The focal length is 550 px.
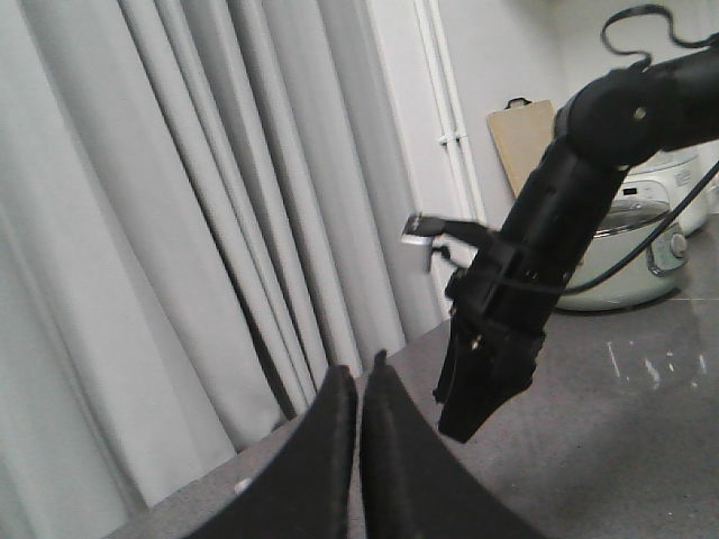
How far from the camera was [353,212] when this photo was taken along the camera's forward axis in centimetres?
97.2

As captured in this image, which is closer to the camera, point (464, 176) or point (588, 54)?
point (464, 176)

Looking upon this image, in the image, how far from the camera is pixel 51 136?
0.636 metres

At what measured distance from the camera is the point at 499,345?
1.158ft

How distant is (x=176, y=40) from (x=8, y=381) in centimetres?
48.0

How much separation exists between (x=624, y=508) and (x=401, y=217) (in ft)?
2.138

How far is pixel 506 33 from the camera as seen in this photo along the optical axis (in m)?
1.324

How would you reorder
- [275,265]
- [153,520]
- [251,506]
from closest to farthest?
[251,506] < [153,520] < [275,265]

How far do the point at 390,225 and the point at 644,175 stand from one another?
1.944 feet

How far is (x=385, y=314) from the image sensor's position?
1.000 m

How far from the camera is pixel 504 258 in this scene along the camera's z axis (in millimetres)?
362

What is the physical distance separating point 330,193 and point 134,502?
0.538 meters

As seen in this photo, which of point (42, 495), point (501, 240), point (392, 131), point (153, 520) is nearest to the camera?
point (501, 240)

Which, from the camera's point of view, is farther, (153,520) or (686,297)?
(686,297)

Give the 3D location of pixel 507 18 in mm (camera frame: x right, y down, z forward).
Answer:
(351, -546, 1331)

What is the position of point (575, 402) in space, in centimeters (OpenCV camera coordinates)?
(26.0, 18.7, 67.3)

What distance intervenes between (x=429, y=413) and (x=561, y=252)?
449 millimetres

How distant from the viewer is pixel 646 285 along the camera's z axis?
2.894 feet

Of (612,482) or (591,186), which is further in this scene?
(612,482)

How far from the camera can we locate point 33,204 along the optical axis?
633mm

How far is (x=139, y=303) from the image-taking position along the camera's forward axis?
0.683 metres

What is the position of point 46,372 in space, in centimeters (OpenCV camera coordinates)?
(-34.9, 13.9, 62.3)

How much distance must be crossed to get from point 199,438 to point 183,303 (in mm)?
181
